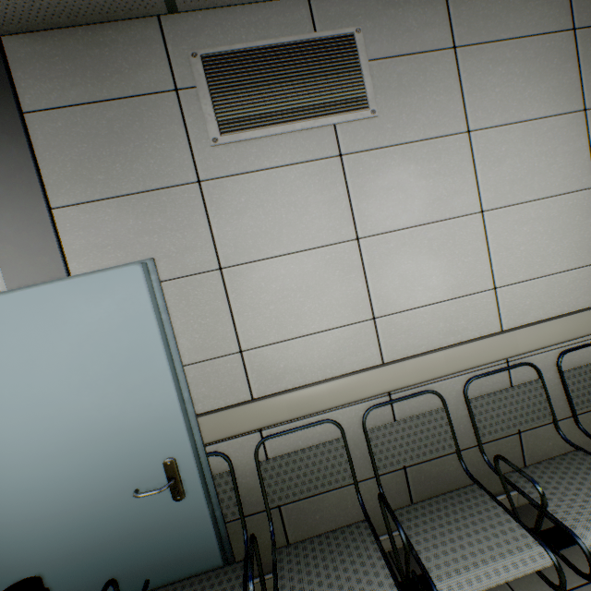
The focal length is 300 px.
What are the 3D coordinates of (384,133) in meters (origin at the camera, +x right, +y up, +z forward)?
(0.52, 0.95, 1.73)

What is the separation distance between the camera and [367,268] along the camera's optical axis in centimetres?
176

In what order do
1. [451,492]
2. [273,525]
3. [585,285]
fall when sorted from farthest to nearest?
[585,285], [273,525], [451,492]

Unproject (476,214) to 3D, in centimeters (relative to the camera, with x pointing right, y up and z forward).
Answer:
(112, 50, 183)

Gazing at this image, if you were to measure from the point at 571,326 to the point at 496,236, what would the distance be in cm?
77

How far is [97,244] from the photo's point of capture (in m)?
1.58

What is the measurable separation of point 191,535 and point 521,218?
2.63 metres

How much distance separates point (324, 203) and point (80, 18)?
150 centimetres

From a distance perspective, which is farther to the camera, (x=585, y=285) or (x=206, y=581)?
(x=585, y=285)

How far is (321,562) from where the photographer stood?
1.41 m

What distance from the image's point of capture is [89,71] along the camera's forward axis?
1523 millimetres

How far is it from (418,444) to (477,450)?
0.49 m

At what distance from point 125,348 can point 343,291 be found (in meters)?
1.19

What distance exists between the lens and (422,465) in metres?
1.88

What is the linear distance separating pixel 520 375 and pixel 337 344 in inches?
49.2

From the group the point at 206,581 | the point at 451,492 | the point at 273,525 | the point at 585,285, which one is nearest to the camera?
the point at 206,581

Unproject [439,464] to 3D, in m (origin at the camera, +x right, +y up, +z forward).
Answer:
(0.92, -1.08, 1.90)

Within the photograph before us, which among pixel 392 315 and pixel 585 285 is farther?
pixel 585 285

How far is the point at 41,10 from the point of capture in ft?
4.51

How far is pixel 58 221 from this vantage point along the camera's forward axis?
155 centimetres

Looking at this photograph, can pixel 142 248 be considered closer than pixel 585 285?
Yes

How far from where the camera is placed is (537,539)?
1290mm

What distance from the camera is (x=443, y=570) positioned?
1.26 m
